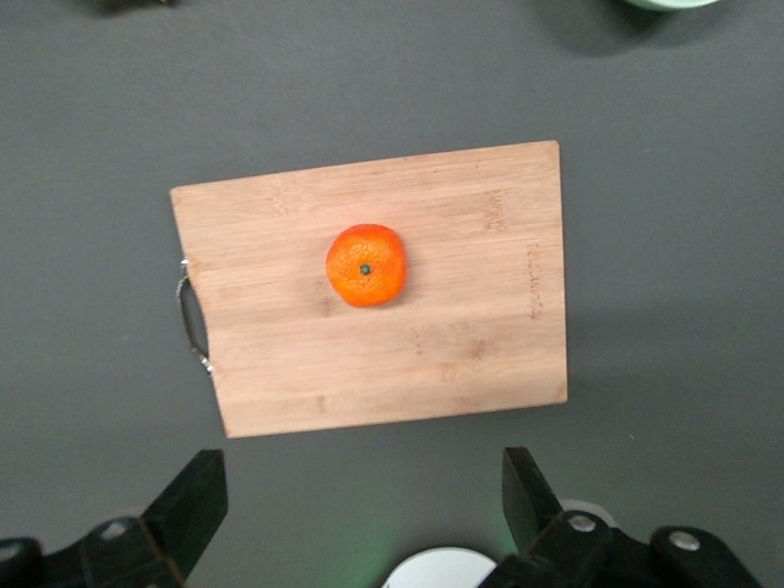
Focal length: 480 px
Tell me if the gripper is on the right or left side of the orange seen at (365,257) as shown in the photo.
right
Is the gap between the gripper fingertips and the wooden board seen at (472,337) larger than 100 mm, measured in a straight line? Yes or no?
yes
